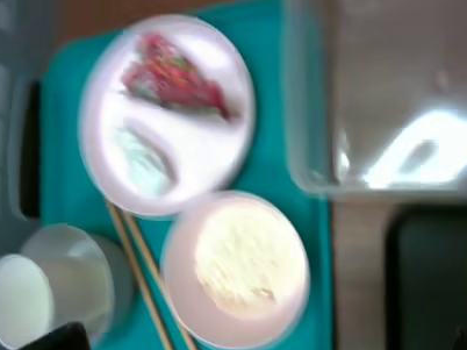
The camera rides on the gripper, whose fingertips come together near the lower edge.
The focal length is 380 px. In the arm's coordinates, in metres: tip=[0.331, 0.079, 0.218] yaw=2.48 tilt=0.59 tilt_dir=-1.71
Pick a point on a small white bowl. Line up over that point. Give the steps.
Small white bowl: pixel (231, 334)
Where the gripper would land: (357, 267)
Gap right in the image ~ -0.096 m
Gap up in the image ~ -0.054 m
Image right, in the arm's axes = (cos(yaw), sin(yaw)) = (cos(2.48), sin(2.48)) = (-0.789, 0.614)
Image up, in the arm's axes = (-sin(yaw), cos(yaw)) = (-0.614, -0.789)
Move = gap right * image right + gap up * image up = -0.096 * (-0.789, 0.614) + (-0.054) * (-0.614, -0.789) = (0.109, -0.016) m
New position = tip + move = (0.331, 0.079) + (0.109, -0.016) = (0.440, 0.063) m
Distance to move = sqrt(0.109**2 + (-0.016)**2) = 0.110 m
Lined up to begin with (within 0.02 m)? 0.110 >= 0.02, so no
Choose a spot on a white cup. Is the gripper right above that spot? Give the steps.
White cup: pixel (43, 293)
Where the gripper would land: (357, 267)
Gap right in the image ~ -0.234 m
Gap up in the image ~ -0.021 m
Image right, in the arm's axes = (cos(yaw), sin(yaw)) = (cos(2.48), sin(2.48)) = (-0.789, 0.614)
Image up, in the arm's axes = (-sin(yaw), cos(yaw)) = (-0.614, -0.789)
Move = gap right * image right + gap up * image up = -0.234 * (-0.789, 0.614) + (-0.021) * (-0.614, -0.789) = (0.198, -0.127) m
New position = tip + move = (0.331, 0.079) + (0.198, -0.127) = (0.529, -0.048) m
Distance to move = sqrt(0.198**2 + (-0.127)**2) = 0.235 m
Lined up (within 0.02 m)? 0.235 >= 0.02, so no
